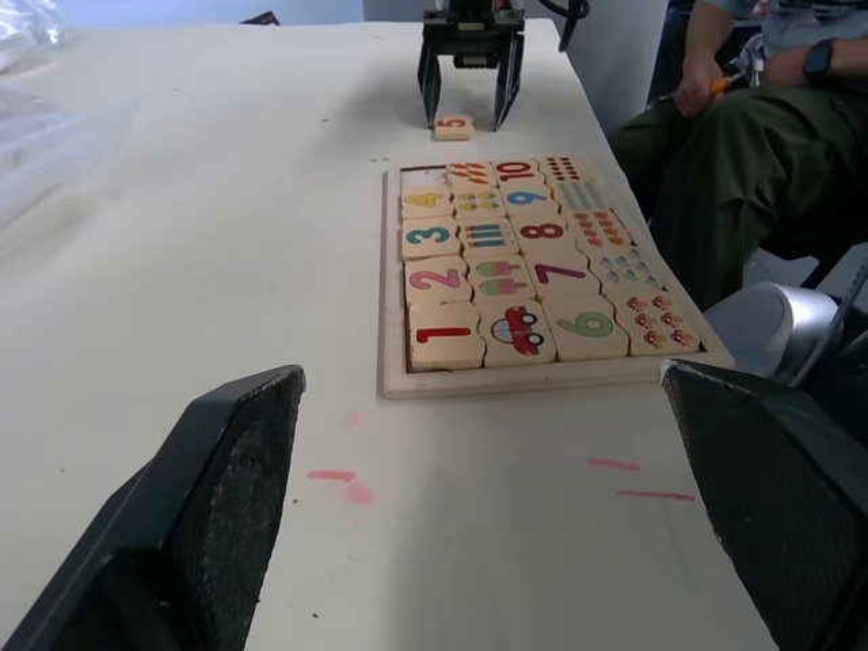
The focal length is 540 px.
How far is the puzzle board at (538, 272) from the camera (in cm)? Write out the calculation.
Real size ≈ 13.1 cm
Opposite edges: (381, 283), (664, 264)
Apparent size = √((664 - 381)² + (283 - 264)²) = 284 px
Depth = focal length × real size / apparent size = 540 × 13.1 / 284 = 24.9 cm
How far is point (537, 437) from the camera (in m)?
0.178
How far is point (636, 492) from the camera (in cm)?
16.1
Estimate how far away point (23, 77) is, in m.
0.543
